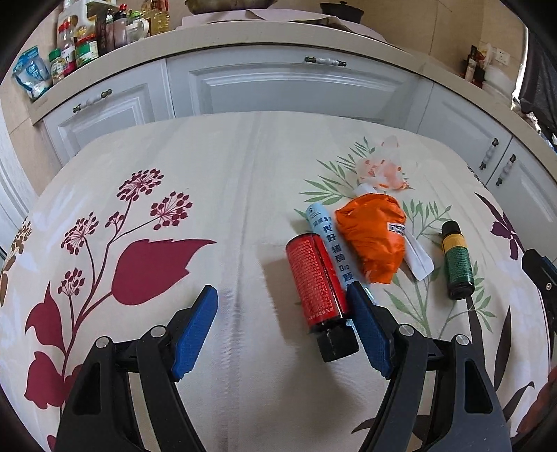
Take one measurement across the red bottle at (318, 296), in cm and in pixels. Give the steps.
Physical size ≈ 2.3 cm
Edge pixels: (301, 302), (342, 289)
Size in the image = √((342 − 301)² + (302 − 289)²) = 43 px
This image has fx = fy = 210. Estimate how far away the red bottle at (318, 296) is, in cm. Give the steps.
Depth = focal length × physical size / size in the image = 210 × 2.3 / 43 = 11.2 cm
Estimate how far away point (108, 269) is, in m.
0.122
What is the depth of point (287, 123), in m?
0.274
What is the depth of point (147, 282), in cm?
12.1
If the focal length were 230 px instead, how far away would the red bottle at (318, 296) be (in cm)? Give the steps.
Depth = focal length × physical size / size in the image = 230 × 2.3 / 43 = 12.3 cm
